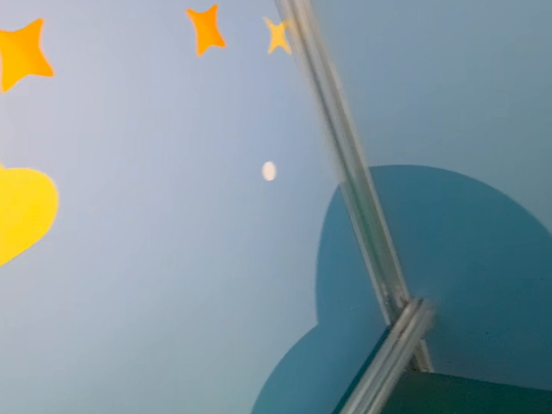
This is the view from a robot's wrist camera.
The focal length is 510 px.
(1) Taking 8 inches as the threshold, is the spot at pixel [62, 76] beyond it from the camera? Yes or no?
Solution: yes
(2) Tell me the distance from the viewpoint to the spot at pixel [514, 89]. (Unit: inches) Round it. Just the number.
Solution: 26
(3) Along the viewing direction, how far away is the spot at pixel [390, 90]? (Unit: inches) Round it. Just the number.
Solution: 29
